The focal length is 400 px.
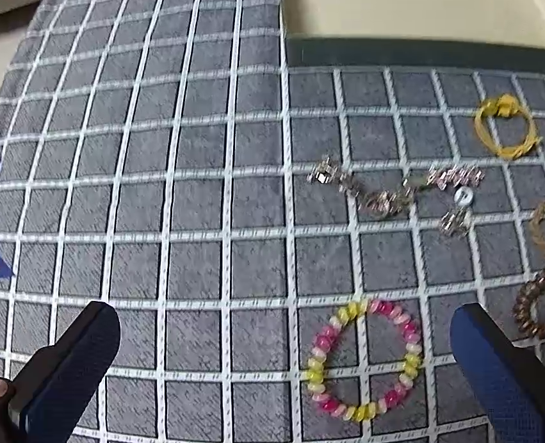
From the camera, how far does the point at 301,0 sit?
33.6 centimetres

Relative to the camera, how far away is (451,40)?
10.67 inches

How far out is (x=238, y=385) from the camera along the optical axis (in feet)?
0.717

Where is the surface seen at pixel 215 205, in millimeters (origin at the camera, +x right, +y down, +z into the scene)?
(-38, -10, 261)

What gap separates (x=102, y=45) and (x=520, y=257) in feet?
1.297

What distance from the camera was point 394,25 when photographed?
1.053ft

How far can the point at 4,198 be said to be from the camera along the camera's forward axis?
271mm

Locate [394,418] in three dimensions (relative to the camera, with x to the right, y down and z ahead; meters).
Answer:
(0.070, 0.118, 0.205)

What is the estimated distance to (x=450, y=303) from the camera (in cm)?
22.7

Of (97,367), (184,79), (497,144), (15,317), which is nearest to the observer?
(97,367)

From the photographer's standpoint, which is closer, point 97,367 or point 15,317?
point 97,367

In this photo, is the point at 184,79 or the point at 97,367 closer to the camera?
the point at 97,367

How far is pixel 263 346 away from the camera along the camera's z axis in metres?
0.226

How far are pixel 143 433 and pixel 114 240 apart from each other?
0.129 meters

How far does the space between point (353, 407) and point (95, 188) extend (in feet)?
0.746

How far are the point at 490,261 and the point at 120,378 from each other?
251 millimetres

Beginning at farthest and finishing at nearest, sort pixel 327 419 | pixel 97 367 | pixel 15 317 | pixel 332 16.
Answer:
pixel 332 16 > pixel 15 317 > pixel 327 419 > pixel 97 367

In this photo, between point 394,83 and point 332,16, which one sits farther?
point 332,16

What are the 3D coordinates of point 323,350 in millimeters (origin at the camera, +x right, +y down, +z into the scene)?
(29, 74, 216)

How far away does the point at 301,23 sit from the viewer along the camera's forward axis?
324mm

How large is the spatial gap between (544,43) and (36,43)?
53.7cm

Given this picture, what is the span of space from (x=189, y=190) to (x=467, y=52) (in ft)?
0.824

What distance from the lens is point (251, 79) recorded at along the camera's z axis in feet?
0.983
